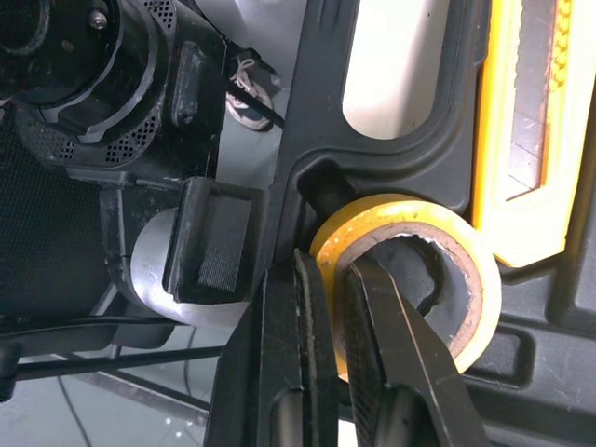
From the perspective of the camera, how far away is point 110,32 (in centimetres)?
16.9

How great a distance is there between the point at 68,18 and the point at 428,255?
0.537 feet

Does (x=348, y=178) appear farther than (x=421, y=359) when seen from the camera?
Yes

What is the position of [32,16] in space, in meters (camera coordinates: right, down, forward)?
(-0.094, -0.074, 0.129)

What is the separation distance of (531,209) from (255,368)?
0.273 feet

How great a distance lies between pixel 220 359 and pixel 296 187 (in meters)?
0.055

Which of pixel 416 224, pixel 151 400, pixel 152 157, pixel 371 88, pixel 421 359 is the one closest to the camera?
pixel 421 359

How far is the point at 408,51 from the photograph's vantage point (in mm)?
126

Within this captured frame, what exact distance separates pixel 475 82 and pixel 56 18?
154mm

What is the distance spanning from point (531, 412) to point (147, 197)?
22.6 cm

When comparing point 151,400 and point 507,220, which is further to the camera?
point 151,400

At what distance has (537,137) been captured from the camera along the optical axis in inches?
3.90

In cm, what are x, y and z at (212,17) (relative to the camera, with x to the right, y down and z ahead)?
(-6.6, -16.1, 28.4)

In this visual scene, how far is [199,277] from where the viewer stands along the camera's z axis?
9.8cm

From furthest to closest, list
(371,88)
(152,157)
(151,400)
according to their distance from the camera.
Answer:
(151,400), (152,157), (371,88)

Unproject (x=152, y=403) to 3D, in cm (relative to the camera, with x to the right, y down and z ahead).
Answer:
(-33.5, 41.4, 83.7)

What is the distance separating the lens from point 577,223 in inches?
3.80

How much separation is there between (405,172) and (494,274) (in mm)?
35

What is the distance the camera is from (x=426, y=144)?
0.333ft

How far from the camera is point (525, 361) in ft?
0.333

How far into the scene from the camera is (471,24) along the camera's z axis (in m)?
0.103

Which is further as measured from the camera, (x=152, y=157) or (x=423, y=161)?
(x=152, y=157)

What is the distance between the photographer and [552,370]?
0.326 feet
